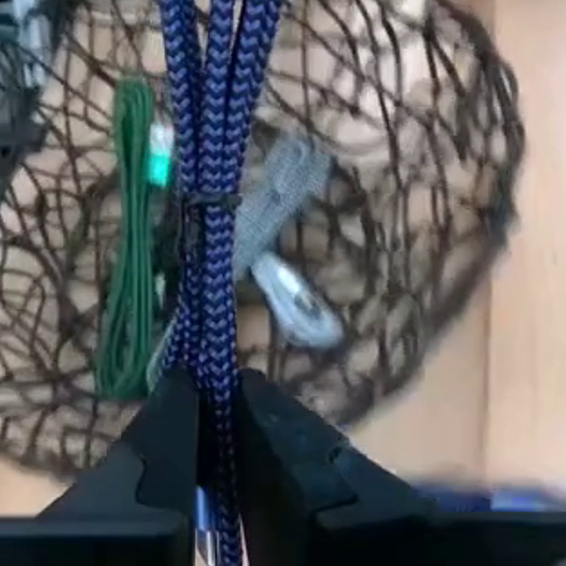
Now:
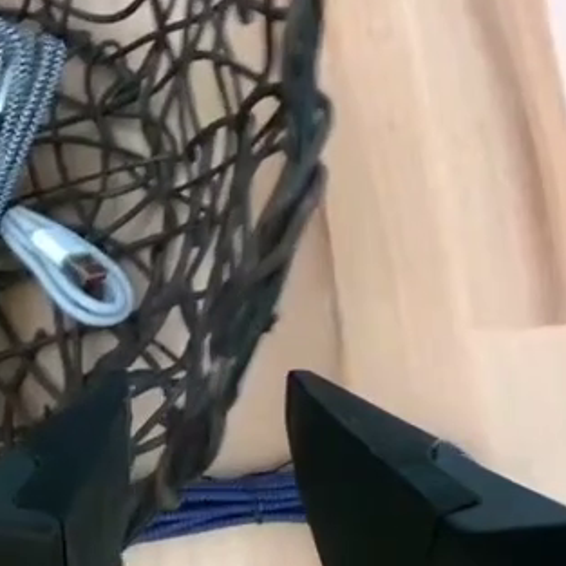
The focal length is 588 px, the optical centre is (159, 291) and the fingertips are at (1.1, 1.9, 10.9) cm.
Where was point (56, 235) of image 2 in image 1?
[293, 277]
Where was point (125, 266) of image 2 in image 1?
[332, 313]
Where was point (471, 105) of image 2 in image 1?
out of view
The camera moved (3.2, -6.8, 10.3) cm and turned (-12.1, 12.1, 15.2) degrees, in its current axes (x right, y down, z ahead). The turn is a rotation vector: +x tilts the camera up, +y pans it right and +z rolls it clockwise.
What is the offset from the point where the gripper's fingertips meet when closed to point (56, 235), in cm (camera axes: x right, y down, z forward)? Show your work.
In image 1: (293, 277)
Lens distortion: small
Without the rotation = (293, 277) rotated by (12.1, -12.1, -15.2) degrees = (145, 134)
Shift in y = 134 - 235 = -101 px
Pixels from centre = 134 - 291 = -157 px
Depth = (focal length * move down - pixels from centre * move ahead) / shift = (588 * (-6.8) - (-157) * 10.3) / (-101) = (-3998.4 - (-1617.1)) / (-101) = -2381.3 / (-101) = 23.6 cm
Right of the camera = (x - centre x) * depth / focal length = (56 - 159) * 23.6 / 588 = -4.1 cm
Down from the camera = (y - centre y) * depth / focal length = (235 - 291) * 23.6 / 588 = -2.2 cm
Offset = (right, down, depth) - fingertips = (-4.1, -2.2, 23.6) - (1.1, 1.9, 10.9) = (-5.2, -4.1, 12.7) cm
Between the fingers? no
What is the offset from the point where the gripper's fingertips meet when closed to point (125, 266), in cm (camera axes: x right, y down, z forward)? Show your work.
In image 1: (332, 313)
Lens distortion: small
Without the rotation = (332, 313) rotated by (12.1, -12.1, -15.2) degrees = (190, 161)
Shift in y = 161 - 266 = -105 px
Pixels from centre = 161 - 291 = -130 px
Depth = (focal length * move down - pixels from centre * move ahead) / shift = (588 * (-6.8) - (-130) * 10.3) / (-105) = (-3998.4 - (-1339)) / (-105) = -2659.4 / (-105) = 25.3 cm
Right of the camera = (x - centre x) * depth / focal length = (125 - 159) * 25.3 / 588 = -1.5 cm
Down from the camera = (y - centre y) * depth / focal length = (266 - 291) * 25.3 / 588 = -1.1 cm
Offset = (right, down, depth) - fingertips = (-1.5, -1.1, 25.3) - (1.1, 1.9, 10.9) = (-2.6, -3.0, 14.4) cm
Between the fingers? no
